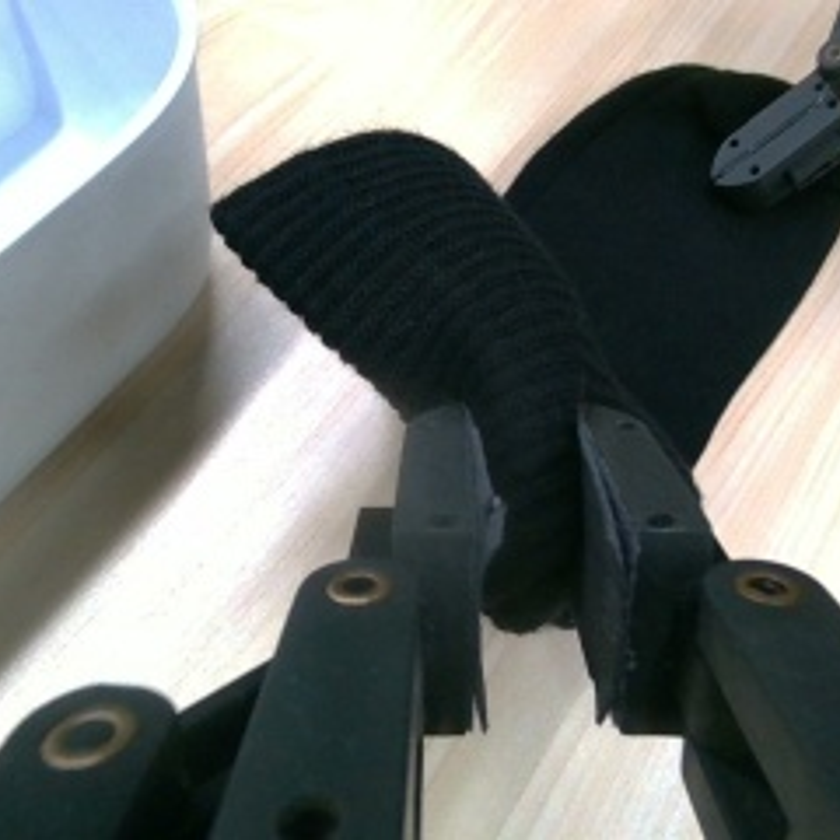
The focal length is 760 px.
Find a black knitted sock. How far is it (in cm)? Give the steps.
Pixel: (691, 271)
Endpoints: (599, 100), (775, 331)
Apparent size = √((775 − 599)² + (331 − 100)²) = 290 px
True size ≈ 9.4 cm
Distance from the camera = focal length × true size ÷ apparent size = 760 × 9.4 ÷ 290 = 24.6 cm
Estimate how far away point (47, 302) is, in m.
0.130
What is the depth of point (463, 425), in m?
0.100
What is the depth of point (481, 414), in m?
0.106
